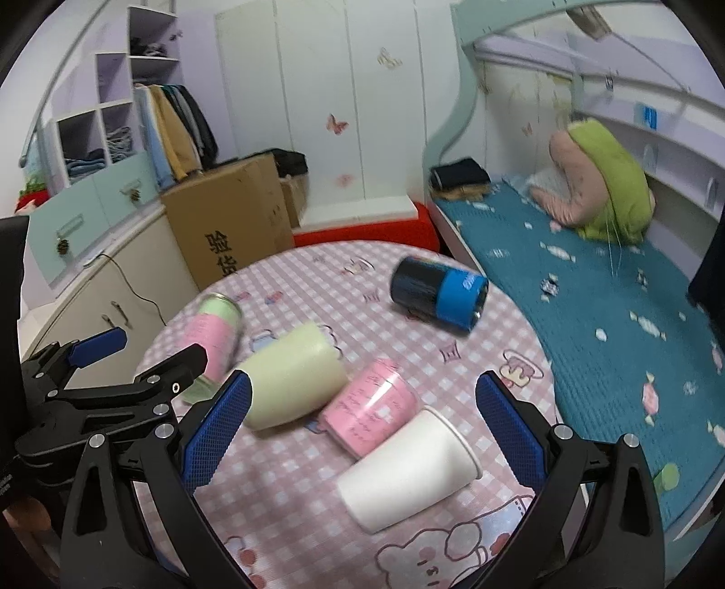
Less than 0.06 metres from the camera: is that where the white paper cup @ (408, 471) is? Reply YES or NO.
NO.
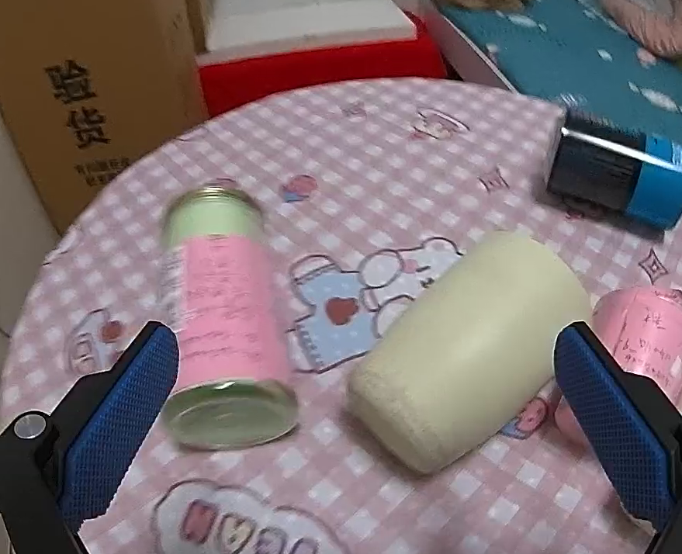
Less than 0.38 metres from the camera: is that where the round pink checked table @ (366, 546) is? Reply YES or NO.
YES.
